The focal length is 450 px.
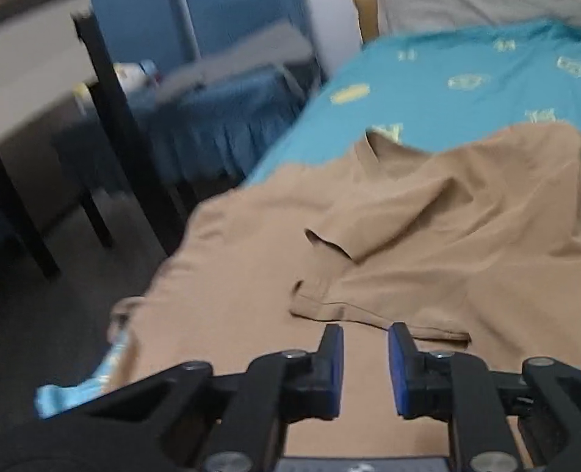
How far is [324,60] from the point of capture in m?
1.321

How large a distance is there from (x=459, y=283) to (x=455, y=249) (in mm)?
36

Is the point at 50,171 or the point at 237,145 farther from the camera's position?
the point at 50,171

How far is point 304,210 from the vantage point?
468mm

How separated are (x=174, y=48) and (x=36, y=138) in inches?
26.15

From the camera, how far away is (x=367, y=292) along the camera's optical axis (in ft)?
1.151

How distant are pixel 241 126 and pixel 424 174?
2.438 feet

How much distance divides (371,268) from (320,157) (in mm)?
284

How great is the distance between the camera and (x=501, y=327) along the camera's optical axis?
251 millimetres

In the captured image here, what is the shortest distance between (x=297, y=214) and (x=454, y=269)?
194 mm

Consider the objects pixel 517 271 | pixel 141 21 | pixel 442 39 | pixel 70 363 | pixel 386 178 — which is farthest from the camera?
pixel 141 21

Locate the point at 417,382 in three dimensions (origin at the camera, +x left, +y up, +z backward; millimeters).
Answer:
(-27, -32, -92)

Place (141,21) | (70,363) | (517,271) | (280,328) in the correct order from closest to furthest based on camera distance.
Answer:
(517,271) < (280,328) < (70,363) < (141,21)

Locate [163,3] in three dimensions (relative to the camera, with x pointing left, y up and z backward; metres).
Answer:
(0.450, 0.765, -1.341)

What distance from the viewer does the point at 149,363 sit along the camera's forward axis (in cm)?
38.2

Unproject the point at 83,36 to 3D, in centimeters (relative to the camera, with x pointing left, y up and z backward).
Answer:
(40.1, 36.4, -72.8)

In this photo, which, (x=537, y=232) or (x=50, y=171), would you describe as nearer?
(x=537, y=232)

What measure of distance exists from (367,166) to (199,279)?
0.210 m

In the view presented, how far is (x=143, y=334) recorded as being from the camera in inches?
16.46

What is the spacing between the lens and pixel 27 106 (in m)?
0.666

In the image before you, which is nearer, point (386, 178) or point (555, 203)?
point (555, 203)

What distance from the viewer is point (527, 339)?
9.35 inches

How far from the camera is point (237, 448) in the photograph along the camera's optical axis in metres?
0.063
